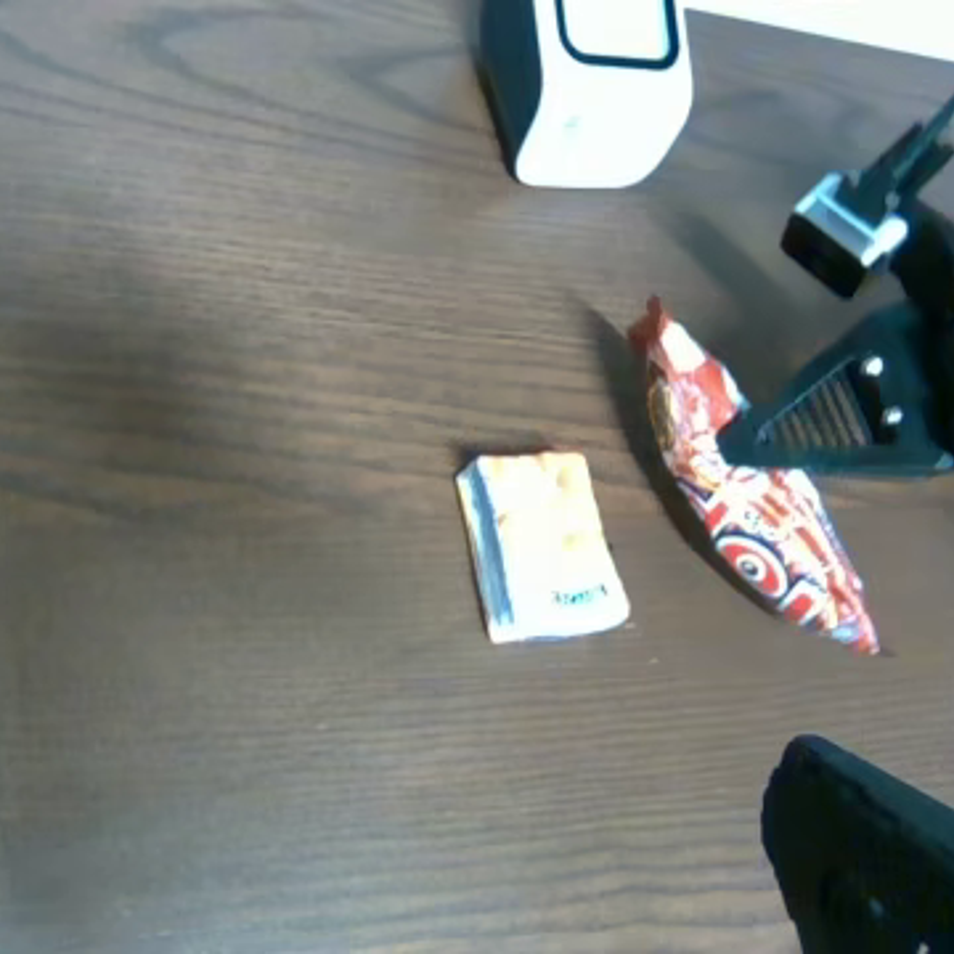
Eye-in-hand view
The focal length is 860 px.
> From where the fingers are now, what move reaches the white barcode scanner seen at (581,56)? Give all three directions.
107 mm right; 73 mm up; 383 mm forward.
